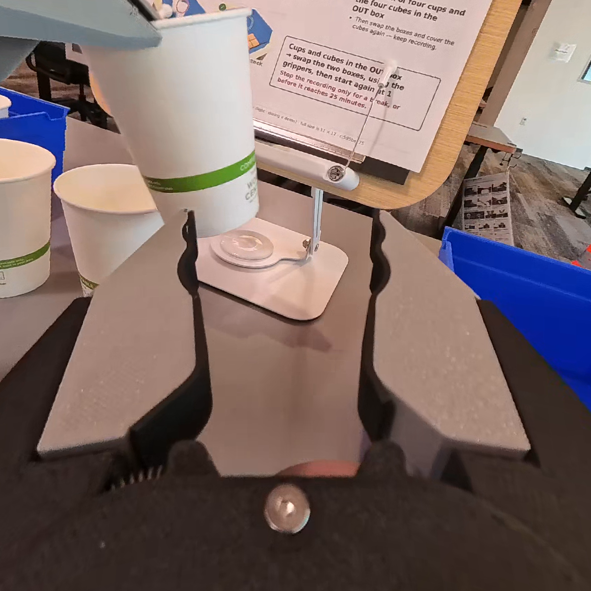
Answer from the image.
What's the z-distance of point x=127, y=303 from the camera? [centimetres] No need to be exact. 9 cm
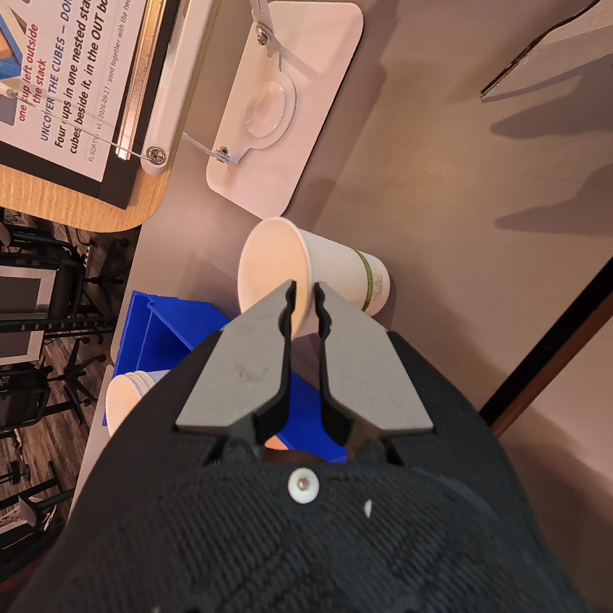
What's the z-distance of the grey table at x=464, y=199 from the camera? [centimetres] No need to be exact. 21 cm
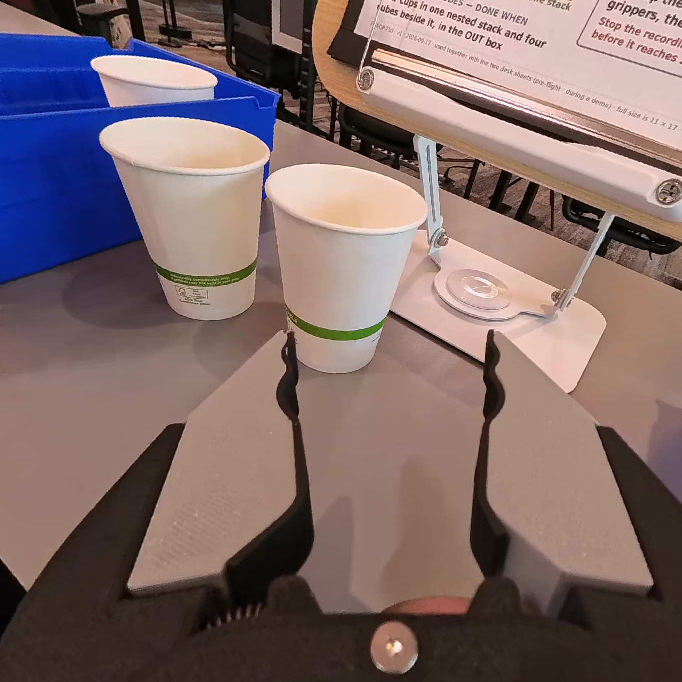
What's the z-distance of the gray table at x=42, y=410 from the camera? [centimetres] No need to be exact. 24 cm
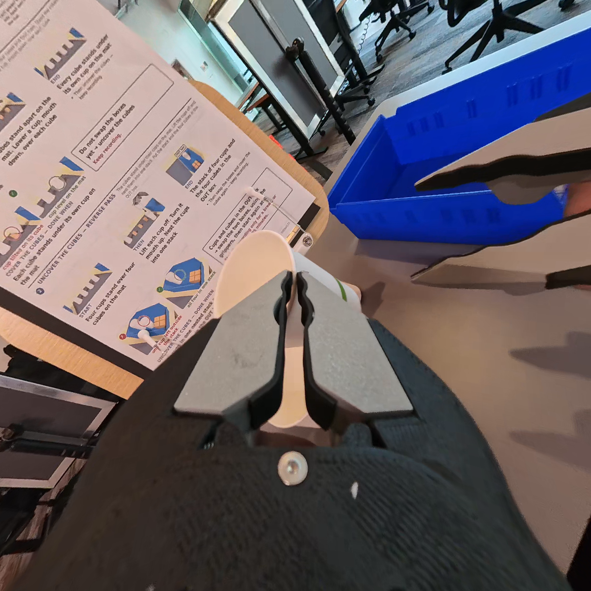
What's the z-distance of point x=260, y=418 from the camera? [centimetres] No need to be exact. 7 cm
